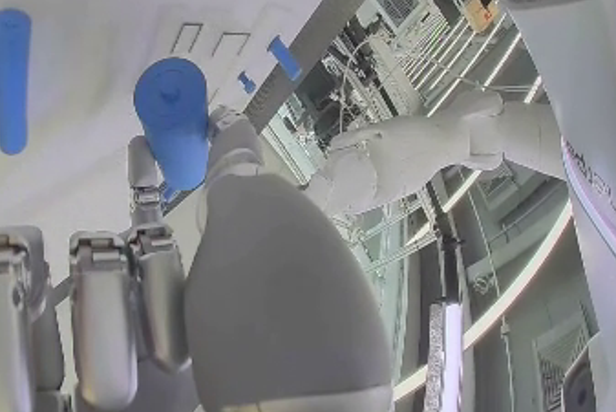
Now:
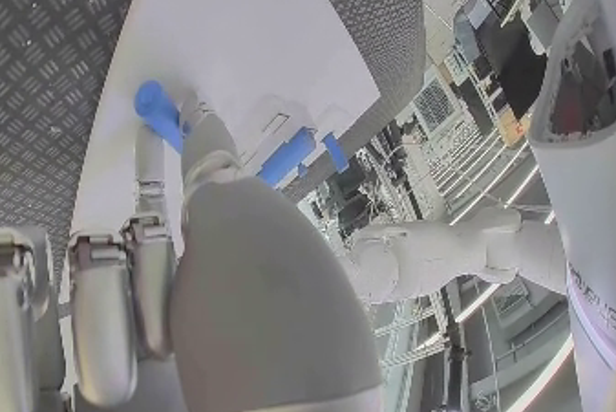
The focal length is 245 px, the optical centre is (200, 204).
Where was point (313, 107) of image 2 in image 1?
[247, 10]
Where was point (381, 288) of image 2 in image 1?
[361, 196]
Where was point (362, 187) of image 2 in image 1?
[334, 94]
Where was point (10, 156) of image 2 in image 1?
out of view
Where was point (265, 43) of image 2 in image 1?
out of view
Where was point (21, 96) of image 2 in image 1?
out of view
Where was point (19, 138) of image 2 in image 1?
out of view
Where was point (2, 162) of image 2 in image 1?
out of view
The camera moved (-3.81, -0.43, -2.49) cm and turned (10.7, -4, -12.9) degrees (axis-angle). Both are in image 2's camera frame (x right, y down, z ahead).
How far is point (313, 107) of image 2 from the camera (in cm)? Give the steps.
In image 1: (247, 10)
Lens distortion: too large to triangulate
Depth by eye ≈ 21.4 cm
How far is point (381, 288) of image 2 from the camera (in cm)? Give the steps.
In image 1: (361, 196)
Lens distortion: too large to triangulate
Depth by eye ≈ 31.9 cm
